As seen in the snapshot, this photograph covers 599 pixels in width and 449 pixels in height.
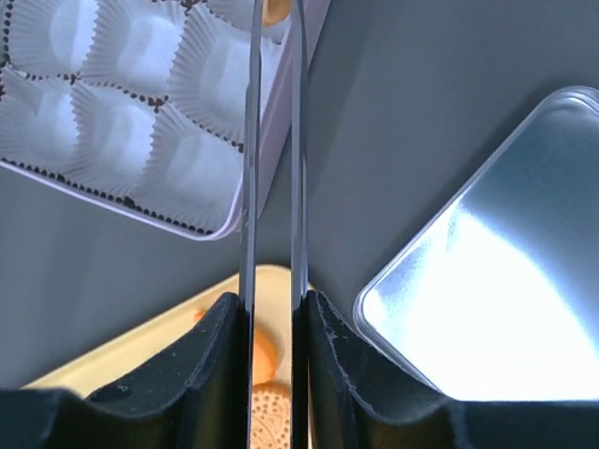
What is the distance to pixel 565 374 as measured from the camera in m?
0.28

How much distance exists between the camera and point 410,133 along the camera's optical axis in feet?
0.93

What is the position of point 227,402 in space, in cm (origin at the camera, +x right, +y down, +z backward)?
(-1.6, 3.9, -10.3)

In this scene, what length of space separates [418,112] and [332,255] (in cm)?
10.0

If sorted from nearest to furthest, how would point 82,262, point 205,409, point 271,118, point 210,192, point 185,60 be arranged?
point 205,409 < point 271,118 < point 185,60 < point 210,192 < point 82,262

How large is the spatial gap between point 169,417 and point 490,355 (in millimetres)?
273

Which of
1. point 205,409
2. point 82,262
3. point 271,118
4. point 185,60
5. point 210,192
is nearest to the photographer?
point 205,409

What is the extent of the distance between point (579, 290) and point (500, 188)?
74 millimetres

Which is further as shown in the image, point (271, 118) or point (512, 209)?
point (512, 209)

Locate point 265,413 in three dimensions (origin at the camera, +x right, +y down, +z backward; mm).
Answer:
(-23, 124, -305)

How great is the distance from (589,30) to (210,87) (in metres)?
0.21

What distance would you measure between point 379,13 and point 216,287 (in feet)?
0.64

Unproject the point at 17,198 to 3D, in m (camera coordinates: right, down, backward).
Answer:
(-0.207, -0.019, -0.339)

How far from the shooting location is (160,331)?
1.066ft

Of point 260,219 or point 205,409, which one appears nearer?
point 205,409

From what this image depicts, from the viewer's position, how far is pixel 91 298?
33.5 cm

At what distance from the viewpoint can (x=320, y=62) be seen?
290 millimetres

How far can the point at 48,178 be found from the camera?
281mm

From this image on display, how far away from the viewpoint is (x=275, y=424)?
30.4 cm

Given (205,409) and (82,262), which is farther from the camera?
(82,262)

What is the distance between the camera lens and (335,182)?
0.30m

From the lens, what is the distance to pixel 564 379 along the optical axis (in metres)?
0.28

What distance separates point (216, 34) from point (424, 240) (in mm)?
175
